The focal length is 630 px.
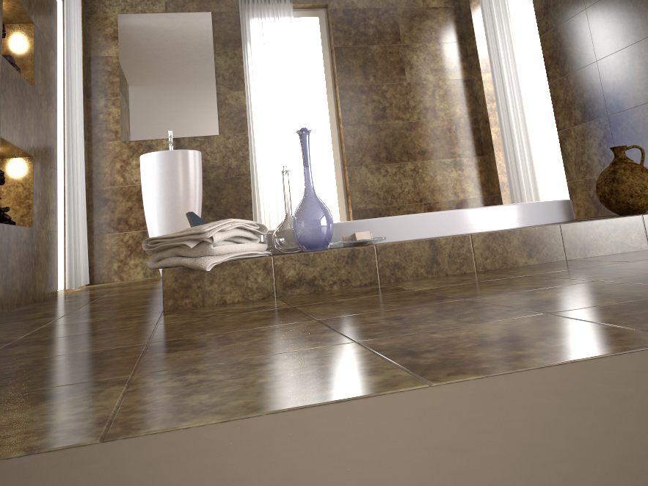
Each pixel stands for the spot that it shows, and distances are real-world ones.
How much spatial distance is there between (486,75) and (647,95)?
207 centimetres

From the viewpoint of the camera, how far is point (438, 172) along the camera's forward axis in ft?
18.2

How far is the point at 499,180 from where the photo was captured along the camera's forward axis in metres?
5.44

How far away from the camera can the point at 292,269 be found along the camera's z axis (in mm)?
2060

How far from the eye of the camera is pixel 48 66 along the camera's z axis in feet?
11.7

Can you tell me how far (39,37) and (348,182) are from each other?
277 centimetres

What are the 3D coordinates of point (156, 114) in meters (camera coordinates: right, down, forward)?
(-1.36, -1.02, 5.08)

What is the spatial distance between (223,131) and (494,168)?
234 cm

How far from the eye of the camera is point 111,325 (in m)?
1.76

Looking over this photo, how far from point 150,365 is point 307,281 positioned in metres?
1.03

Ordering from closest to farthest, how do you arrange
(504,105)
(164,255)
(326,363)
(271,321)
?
(326,363) < (271,321) < (164,255) < (504,105)

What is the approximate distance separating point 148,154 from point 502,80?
2846 millimetres

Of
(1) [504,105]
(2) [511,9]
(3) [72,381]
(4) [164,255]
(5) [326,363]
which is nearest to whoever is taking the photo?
(5) [326,363]

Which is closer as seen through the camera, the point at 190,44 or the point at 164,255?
the point at 164,255

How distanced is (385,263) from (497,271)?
0.36 metres

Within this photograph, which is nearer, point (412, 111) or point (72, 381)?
point (72, 381)

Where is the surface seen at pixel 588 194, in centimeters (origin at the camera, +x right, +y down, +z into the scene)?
(176, -31, 425)

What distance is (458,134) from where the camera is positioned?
18.4ft

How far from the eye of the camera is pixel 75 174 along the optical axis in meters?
4.12

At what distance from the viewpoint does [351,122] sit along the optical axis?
5.40 metres

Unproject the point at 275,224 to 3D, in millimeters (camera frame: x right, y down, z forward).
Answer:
(-389, -154, 5225)

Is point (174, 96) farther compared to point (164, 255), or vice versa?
point (174, 96)

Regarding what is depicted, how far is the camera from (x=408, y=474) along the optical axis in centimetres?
50
